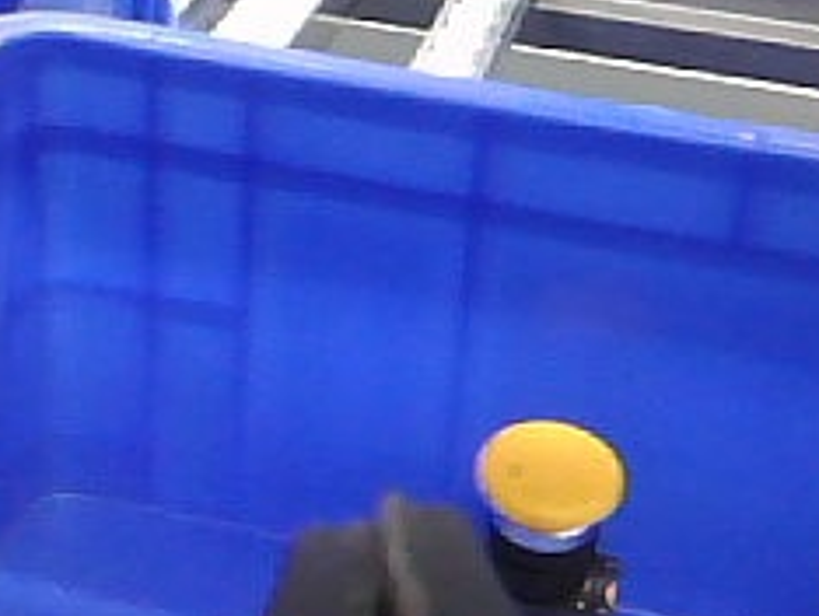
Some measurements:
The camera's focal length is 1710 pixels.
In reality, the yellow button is 0.036 meters wide.
